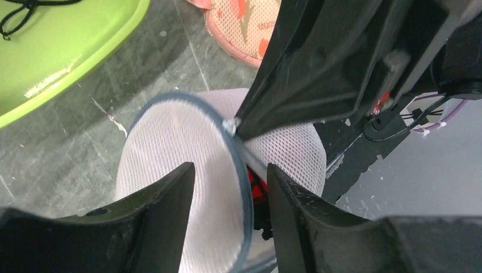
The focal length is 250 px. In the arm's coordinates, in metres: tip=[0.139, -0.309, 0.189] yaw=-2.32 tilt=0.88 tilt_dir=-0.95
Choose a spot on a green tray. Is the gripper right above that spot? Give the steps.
Green tray: at (71, 35)
Spot straight below the gripper: (230, 166)
Gap right in the picture ≈ -0.153 m
Gap up in the picture ≈ 0.129 m
Picture right, in the arm's axes = (cos(yaw), sin(yaw)) = (cos(-2.32), sin(-2.32)) = (-0.681, -0.732)
Picture up, in the arm's axes = (-sin(yaw), cos(yaw)) = (0.732, -0.681)
Move = gap right * picture right + gap up * picture up = -0.153 * (-0.681, -0.732) + 0.129 * (0.732, -0.681) = (0.199, 0.024) m
New position = tip + move = (0.139, -0.309) + (0.199, 0.024) = (0.338, -0.285) m
Distance to move = sqrt(0.199^2 + 0.024^2) = 0.200 m
Lined up (within 0.02 m)? 0.200 >= 0.02, so no
